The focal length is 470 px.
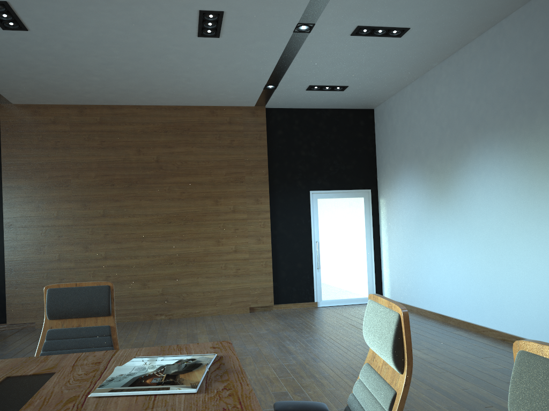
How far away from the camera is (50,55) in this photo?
5.91 m

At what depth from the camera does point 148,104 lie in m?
8.16

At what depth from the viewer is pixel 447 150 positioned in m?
6.65

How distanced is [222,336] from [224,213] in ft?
8.55

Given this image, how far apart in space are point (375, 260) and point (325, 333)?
2988mm

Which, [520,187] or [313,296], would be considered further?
[313,296]

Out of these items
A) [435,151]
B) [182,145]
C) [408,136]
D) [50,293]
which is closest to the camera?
[50,293]

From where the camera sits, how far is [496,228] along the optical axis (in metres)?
5.69

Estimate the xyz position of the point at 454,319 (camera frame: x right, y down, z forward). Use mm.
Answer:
(2499, 1285, 6599)

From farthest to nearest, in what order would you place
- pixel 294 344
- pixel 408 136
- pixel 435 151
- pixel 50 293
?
pixel 408 136
pixel 435 151
pixel 294 344
pixel 50 293

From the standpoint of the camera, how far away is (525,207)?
5.19 metres

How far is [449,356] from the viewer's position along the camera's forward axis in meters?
5.01

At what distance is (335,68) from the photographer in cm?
681

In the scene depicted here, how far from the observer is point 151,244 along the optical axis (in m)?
8.18

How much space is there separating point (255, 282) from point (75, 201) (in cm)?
336

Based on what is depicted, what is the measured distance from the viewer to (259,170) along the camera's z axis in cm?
857

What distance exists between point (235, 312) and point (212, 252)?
3.69 feet

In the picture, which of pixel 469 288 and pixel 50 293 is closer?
pixel 50 293

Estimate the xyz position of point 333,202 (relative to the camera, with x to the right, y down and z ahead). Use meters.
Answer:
(1.10, -0.47, 8.94)

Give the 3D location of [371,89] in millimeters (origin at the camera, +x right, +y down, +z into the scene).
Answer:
(1607, -2289, 7844)

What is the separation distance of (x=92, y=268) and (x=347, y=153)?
500cm

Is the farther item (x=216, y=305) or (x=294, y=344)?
(x=216, y=305)

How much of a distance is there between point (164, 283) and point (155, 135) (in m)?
2.58
